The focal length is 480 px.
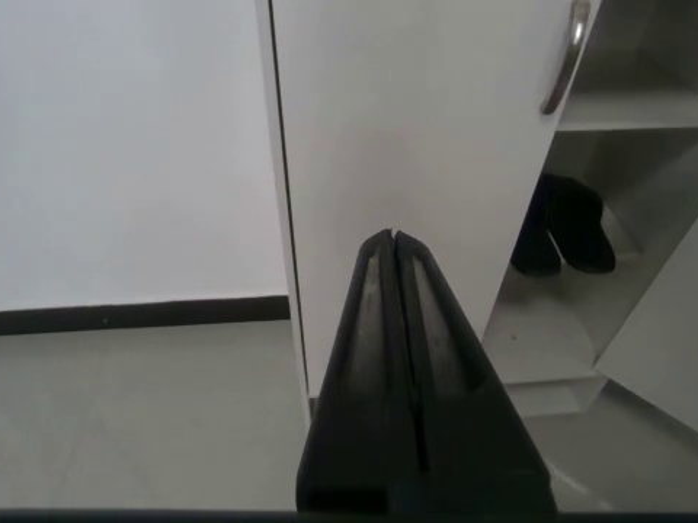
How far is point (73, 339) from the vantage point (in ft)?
3.120

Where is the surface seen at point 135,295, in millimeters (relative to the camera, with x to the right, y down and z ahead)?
(-406, 65, 913)

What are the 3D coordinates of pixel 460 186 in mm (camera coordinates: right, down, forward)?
(105, -71, 454)

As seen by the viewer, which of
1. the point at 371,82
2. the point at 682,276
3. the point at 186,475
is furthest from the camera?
the point at 186,475

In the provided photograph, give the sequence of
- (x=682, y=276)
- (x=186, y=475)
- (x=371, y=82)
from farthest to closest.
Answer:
(x=186, y=475) → (x=682, y=276) → (x=371, y=82)

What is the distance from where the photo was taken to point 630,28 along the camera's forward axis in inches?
25.51

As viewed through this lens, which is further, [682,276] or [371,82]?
[682,276]

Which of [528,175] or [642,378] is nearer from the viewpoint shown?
[528,175]

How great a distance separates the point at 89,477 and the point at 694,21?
107.9 cm

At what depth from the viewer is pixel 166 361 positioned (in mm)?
922

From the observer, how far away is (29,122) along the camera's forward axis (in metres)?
0.666

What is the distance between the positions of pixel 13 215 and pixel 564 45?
2.675 ft

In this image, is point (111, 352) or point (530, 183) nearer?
point (530, 183)

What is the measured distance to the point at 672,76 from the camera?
60.0 cm

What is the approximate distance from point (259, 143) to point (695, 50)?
57.0 centimetres

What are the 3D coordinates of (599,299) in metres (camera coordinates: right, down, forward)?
(0.411, 0.063, 0.777)

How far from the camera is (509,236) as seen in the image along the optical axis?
50.9 centimetres

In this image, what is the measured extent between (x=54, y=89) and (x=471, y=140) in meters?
0.557

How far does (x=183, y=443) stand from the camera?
819mm

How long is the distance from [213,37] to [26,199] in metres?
0.406

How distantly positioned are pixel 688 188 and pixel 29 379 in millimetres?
1107

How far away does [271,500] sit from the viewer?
2.491ft

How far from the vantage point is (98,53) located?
609 mm
